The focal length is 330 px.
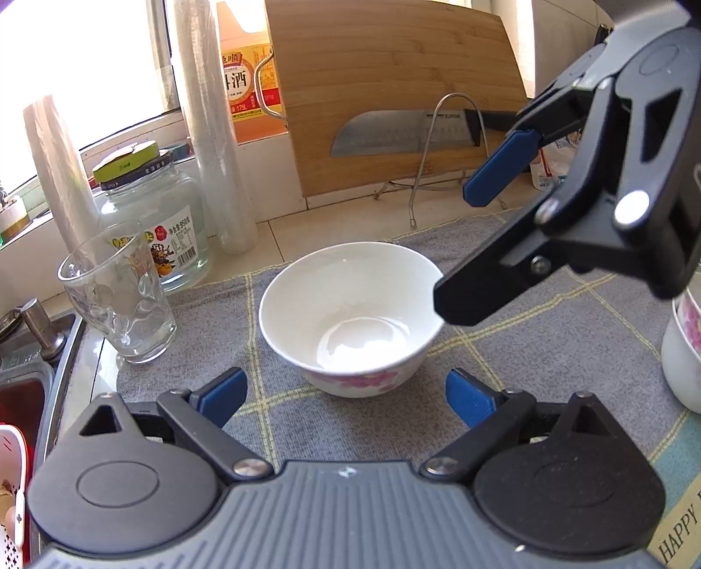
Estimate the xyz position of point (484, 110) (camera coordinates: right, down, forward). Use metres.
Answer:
(0.181, -0.240, 0.350)

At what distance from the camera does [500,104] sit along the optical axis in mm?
355

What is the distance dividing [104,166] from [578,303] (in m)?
0.443

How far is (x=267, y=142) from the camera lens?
0.358 metres

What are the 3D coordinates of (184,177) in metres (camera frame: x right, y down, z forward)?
(-0.167, -0.119, 0.292)

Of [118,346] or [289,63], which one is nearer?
[118,346]

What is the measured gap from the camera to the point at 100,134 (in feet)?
1.228

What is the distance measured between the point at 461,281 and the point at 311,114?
28.4 centimetres

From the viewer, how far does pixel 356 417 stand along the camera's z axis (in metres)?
0.184

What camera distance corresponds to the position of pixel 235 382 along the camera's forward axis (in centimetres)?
12.8

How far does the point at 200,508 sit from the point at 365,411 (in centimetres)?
15.4

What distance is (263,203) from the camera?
40.1 cm

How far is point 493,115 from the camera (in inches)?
13.16

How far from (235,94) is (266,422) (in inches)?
13.69

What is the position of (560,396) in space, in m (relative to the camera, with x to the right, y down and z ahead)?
(0.142, 0.068, 0.175)

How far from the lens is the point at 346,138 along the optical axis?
1.018ft

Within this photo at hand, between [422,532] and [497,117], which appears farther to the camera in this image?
[497,117]

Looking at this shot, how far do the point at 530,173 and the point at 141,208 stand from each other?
574 mm

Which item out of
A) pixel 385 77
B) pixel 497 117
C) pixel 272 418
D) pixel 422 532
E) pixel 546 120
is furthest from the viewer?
pixel 497 117

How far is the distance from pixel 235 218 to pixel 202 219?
0.124ft

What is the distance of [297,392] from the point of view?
202mm

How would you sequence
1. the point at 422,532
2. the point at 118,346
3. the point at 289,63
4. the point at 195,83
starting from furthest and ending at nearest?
the point at 289,63
the point at 195,83
the point at 118,346
the point at 422,532

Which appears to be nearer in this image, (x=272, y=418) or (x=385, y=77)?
(x=272, y=418)
